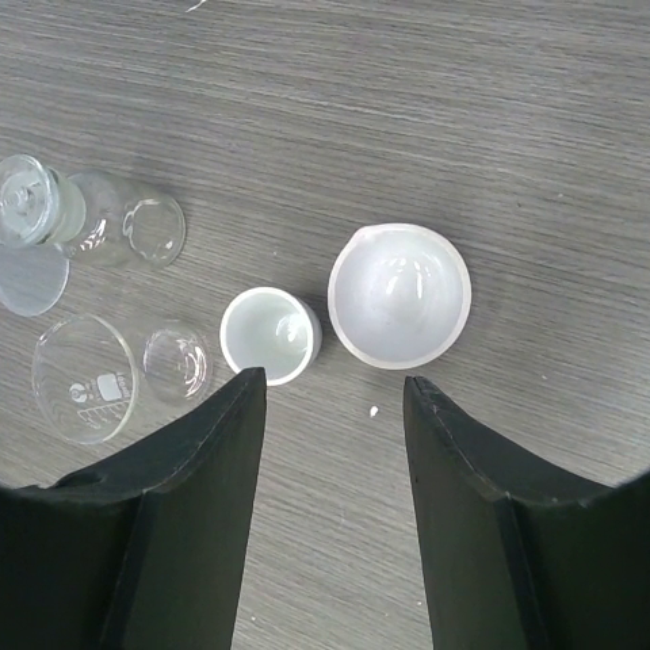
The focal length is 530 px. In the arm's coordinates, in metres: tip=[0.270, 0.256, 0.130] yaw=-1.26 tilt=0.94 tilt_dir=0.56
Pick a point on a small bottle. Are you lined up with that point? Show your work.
Small bottle: at (106, 220)
Spot straight below the gripper: (400, 370)
Error right in the image: about -0.129 m
Error up in the image: about 0.068 m
Image right, in the arm's axes = (cos(yaw), sin(yaw)) = (cos(-1.26), sin(-1.26)) = (0.306, -0.952)
Image up, in the arm's axes = (-sin(yaw), cos(yaw)) = (0.952, 0.306)
Move = error right * image right + error up * image up = -0.129 * (0.306, -0.952) + 0.068 * (0.952, 0.306) = (0.025, 0.144) m
Target = tip + move = (0.270, 0.256) + (0.025, 0.144) = (0.295, 0.400) m
Distance to move = sqrt(0.025^2 + 0.144^2) = 0.146 m
Lined up (within 0.02 m)? 0.146 >= 0.02, so no
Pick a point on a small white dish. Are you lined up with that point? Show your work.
Small white dish: at (398, 287)
Spot straight below the gripper: (400, 370)
Error right in the image: about -0.004 m
Error up in the image: about 0.038 m
Image right, in the arm's axes = (cos(yaw), sin(yaw)) = (cos(-1.26), sin(-1.26)) = (0.306, -0.952)
Image up, in the arm's axes = (-sin(yaw), cos(yaw)) = (0.952, 0.306)
Move = error right * image right + error up * image up = -0.004 * (0.306, -0.952) + 0.038 * (0.952, 0.306) = (0.035, 0.015) m
Target = tip + move = (0.270, 0.256) + (0.035, 0.015) = (0.305, 0.271) m
Distance to move = sqrt(0.035^2 + 0.015^2) = 0.038 m
Lined up (within 0.02 m)? 0.038 >= 0.02, so no
